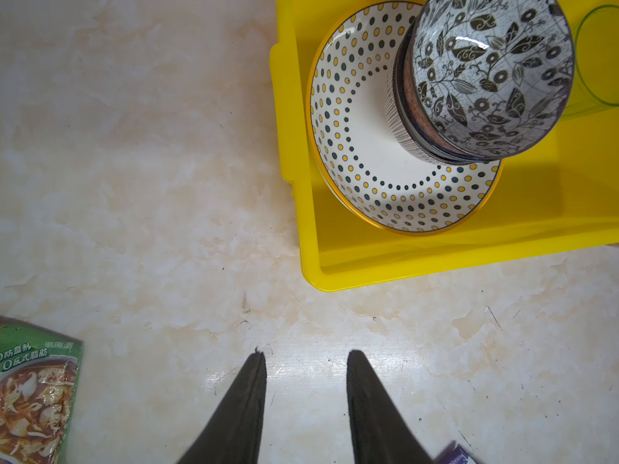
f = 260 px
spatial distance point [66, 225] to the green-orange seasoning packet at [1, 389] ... 5.5 inches
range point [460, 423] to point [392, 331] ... 5.4 inches
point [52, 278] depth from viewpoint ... 9.4 inches
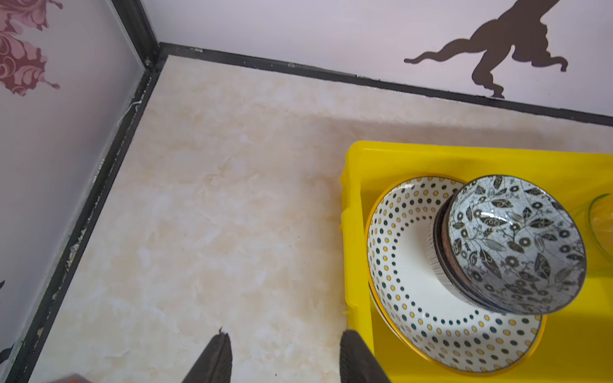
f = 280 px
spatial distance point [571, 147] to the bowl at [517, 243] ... 11.9 inches
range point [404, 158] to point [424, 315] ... 6.5 inches
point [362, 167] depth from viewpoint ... 13.5 inches
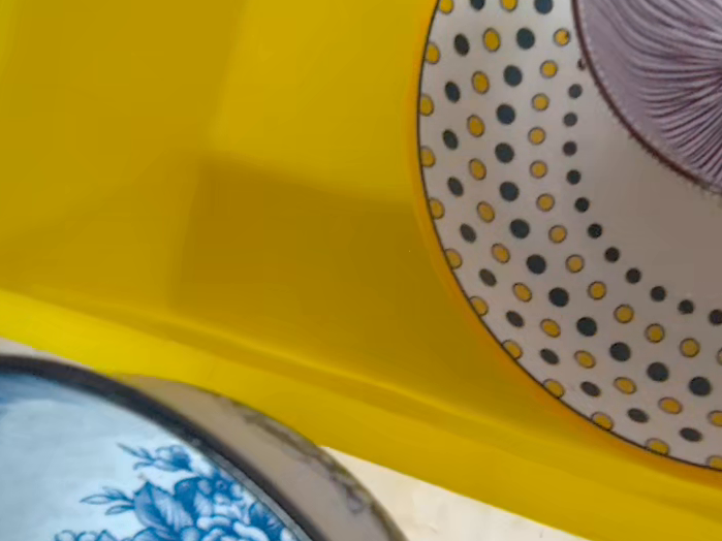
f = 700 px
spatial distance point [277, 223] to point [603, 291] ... 5.4 inches
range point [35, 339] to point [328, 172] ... 4.8 inches
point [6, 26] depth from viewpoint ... 9.1 inches
